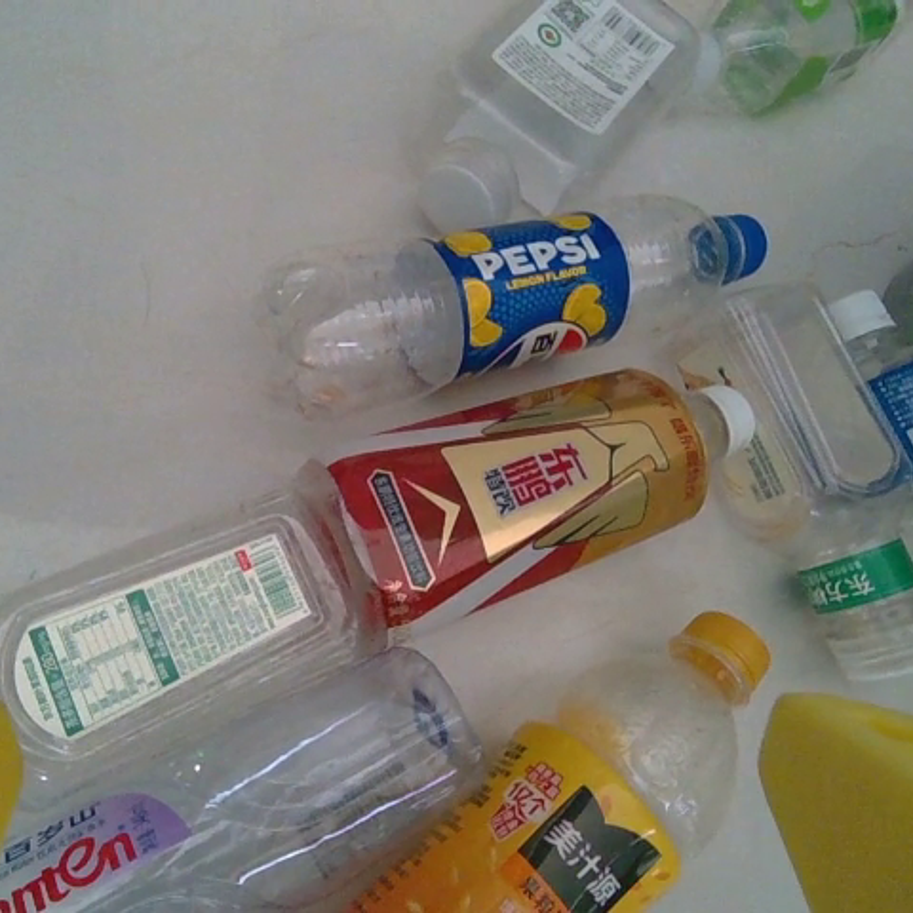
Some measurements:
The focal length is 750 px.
**vertical offset of the orange juice bottle at 586,809 from the tool axis in the end effector's frame (centimeters)? Round it. Digits only. Use signs: + is down.**
+11

**need to line up on the blue Pepsi bottle at 529,295, how much each way
[centimeters] Round it. Digits only. Positive means right and down.**
[+5, -1]

**Need to know: does aligning with the orange juice bottle at 586,809 require a leftward move of the jaws?**
nope

**Compared with the jaws, is the white label at 158,638 on the left or the right?**
left

**How far is the orange juice bottle at 586,809 in front of your fingers, counting only the gripper's forward direction (centimeters)? Round it. Digits only.**
8

